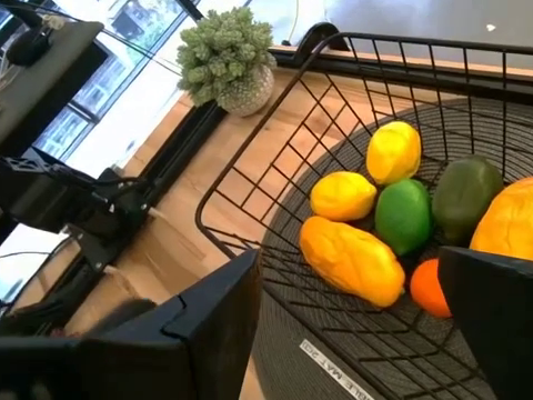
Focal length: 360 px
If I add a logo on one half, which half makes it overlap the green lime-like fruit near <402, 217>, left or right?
right
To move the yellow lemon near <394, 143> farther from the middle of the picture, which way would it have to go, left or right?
right
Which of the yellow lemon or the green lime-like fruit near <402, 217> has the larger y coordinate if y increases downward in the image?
the green lime-like fruit
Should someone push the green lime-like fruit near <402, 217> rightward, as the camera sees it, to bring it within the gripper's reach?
no
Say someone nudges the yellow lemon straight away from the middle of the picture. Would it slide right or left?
right
